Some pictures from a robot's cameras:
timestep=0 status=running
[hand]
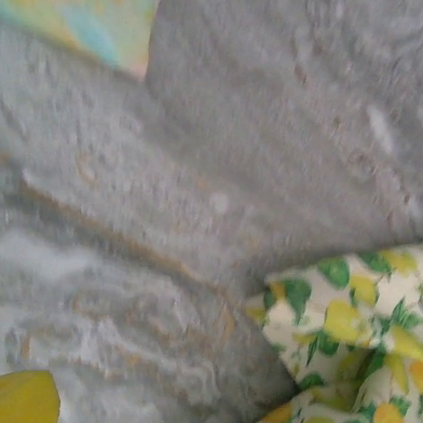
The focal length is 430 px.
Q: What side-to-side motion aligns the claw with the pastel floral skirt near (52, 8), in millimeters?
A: left 77
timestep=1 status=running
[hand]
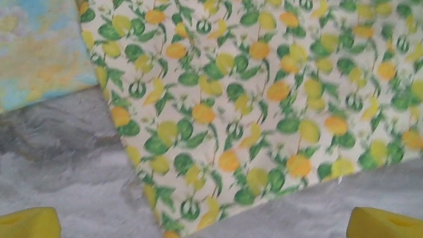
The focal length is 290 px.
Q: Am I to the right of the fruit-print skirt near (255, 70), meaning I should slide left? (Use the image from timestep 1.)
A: Nope
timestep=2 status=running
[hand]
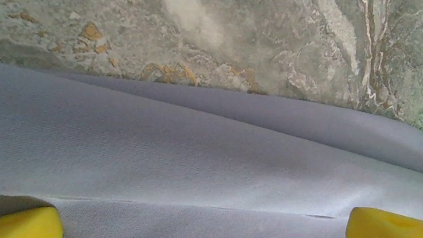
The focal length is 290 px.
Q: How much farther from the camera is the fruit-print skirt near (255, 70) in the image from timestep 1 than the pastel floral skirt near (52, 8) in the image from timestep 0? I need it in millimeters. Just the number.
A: 173
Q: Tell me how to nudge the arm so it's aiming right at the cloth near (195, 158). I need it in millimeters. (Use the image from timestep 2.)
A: left 3 and up 16
